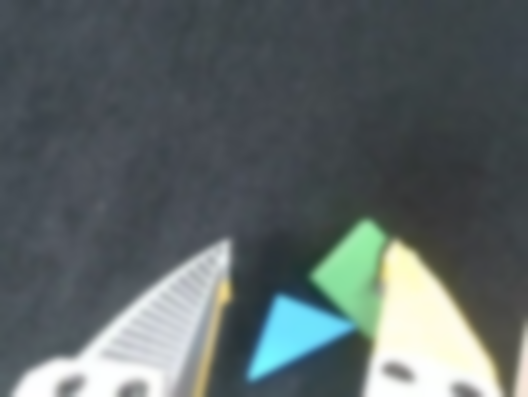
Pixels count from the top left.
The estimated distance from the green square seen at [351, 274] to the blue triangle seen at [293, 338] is 0.034 meters.
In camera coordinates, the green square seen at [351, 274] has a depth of 0.152 meters.
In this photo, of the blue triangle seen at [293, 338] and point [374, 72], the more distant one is point [374, 72].
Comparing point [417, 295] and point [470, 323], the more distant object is point [470, 323].
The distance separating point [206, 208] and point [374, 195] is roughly 0.074 meters.
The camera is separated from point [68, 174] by 0.149 meters.
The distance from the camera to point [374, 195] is 0.166 meters.
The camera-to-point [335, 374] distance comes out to 0.156 meters.
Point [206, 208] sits 0.155 meters from the camera.
